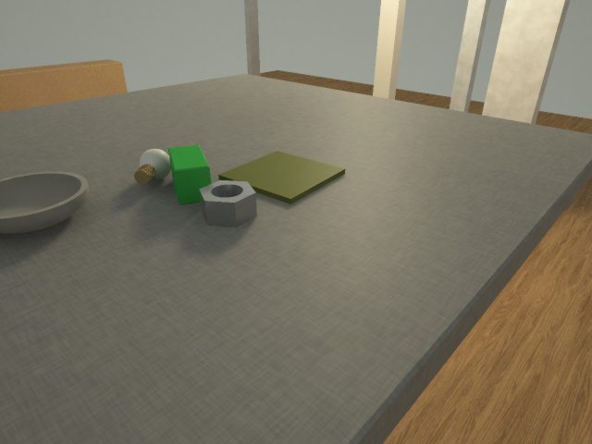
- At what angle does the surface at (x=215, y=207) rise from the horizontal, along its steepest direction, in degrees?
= 90
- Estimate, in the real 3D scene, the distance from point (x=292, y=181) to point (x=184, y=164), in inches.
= 3.7
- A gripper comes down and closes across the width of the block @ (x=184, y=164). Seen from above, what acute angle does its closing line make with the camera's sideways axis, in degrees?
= 20
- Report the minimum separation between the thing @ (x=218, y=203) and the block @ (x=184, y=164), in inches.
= 0.4
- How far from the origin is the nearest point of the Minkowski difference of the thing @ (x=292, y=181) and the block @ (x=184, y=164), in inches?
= 0.5
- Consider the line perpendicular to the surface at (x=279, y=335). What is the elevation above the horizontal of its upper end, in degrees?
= 90
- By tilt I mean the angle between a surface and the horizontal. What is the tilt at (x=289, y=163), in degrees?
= 0
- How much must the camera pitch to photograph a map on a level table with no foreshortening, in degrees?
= 61
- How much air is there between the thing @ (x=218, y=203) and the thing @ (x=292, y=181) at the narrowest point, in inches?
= 0.8
